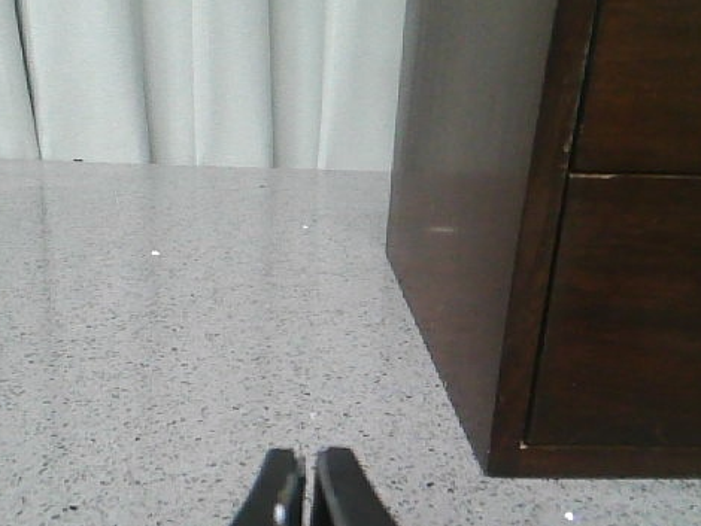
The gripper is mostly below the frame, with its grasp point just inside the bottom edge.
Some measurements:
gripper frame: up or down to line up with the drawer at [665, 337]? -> Down
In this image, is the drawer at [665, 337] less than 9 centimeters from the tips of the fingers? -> No
